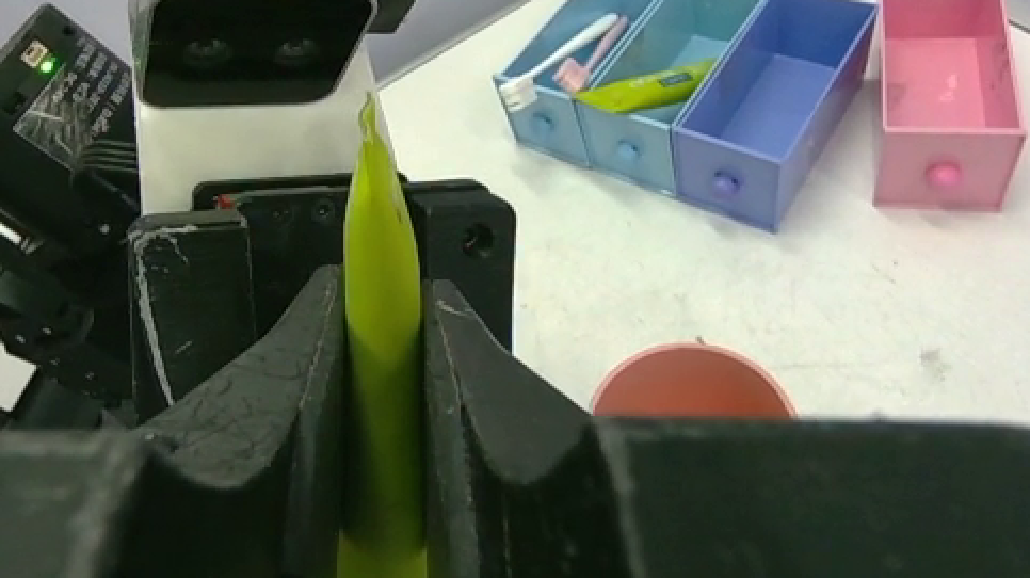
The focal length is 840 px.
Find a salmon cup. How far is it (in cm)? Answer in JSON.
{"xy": [694, 380], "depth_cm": 39.0}
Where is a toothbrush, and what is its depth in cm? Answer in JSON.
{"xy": [557, 52], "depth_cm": 67.1}
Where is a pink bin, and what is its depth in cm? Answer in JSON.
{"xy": [943, 75], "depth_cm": 61.3}
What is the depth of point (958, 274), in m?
0.519
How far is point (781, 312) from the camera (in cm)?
53.8
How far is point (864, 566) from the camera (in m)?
0.030
